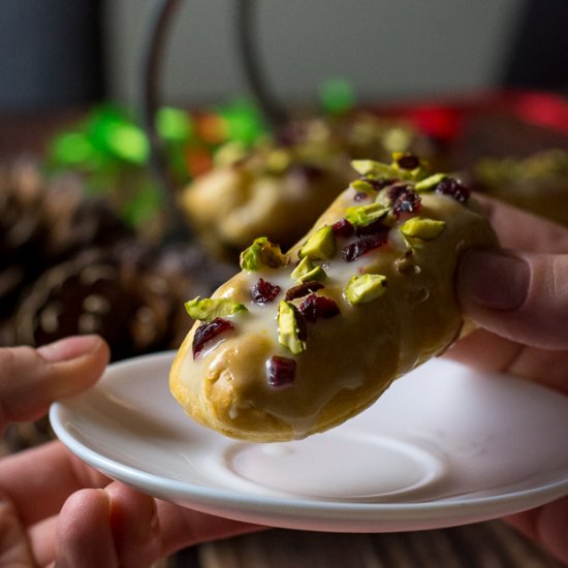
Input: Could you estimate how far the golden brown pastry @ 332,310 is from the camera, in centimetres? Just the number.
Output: 29.0
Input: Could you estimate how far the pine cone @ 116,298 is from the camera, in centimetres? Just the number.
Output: 46.9
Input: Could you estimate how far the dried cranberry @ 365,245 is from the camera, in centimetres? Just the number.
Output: 30.1
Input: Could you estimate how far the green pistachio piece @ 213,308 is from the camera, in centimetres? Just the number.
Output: 29.6
